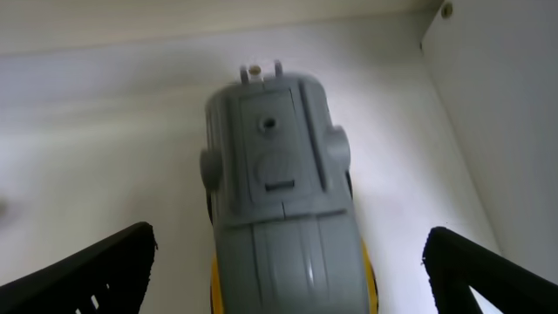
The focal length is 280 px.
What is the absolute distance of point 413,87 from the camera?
0.168 m

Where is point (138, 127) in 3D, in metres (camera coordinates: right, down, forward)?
(-0.078, -0.017, 0.164)

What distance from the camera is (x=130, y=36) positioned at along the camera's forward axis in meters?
0.182

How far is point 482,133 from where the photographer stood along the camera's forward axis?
0.458ft

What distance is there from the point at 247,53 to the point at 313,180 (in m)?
0.125

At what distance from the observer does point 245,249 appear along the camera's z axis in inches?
3.19

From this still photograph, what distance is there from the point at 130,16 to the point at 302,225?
0.540 feet

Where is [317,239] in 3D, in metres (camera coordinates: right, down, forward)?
(0.013, 0.023, 0.081)

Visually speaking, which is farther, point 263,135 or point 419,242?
point 419,242

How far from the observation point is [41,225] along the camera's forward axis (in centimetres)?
14.3

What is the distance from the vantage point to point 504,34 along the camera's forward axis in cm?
12.2

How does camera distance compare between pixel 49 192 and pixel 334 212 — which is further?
pixel 49 192

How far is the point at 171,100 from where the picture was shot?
0.559ft

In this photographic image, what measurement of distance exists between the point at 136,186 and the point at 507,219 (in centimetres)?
18.4

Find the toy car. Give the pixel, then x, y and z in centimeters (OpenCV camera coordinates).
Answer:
[275,174], at (0.1, 0.5, 8.7)

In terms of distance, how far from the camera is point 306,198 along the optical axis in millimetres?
85

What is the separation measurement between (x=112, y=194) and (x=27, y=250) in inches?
1.82

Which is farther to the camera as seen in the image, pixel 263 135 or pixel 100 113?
pixel 100 113
